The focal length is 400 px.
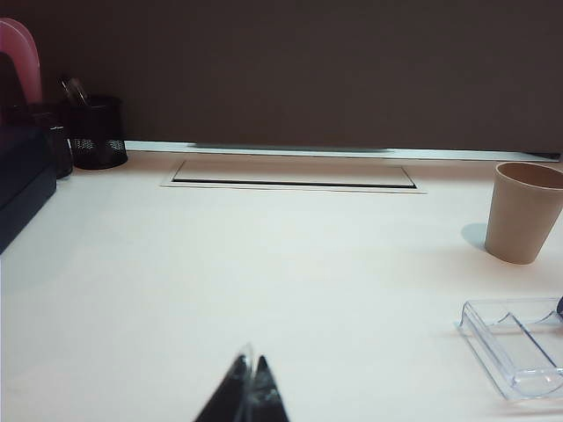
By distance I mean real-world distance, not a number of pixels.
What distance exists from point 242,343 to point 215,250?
139mm

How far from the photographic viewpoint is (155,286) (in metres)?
0.371

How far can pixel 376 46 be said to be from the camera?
2.038ft

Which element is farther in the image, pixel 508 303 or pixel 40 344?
pixel 508 303

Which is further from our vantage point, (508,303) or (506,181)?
(506,181)

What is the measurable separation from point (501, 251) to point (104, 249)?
0.420 metres

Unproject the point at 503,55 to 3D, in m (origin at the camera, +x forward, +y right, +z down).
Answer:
(0.631, 0.337, -0.246)

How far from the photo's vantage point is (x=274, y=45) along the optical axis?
0.617 m

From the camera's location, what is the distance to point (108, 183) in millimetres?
577

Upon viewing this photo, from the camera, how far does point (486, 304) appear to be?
363 millimetres

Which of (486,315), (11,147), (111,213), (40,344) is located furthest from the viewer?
(111,213)

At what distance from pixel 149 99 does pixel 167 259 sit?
0.354 m

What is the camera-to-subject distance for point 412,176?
0.642 m

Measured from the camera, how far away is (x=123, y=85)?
644 millimetres

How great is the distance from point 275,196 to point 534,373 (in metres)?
0.360

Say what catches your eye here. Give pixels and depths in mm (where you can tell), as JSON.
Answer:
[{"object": "black mesh pen holder", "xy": [97, 132]}, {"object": "cup", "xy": [522, 214], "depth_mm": 394}, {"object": "dark box", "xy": [22, 176], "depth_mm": 445}]

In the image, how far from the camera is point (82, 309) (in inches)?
13.39

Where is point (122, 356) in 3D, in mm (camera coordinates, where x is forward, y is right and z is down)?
(296, -123, 107)
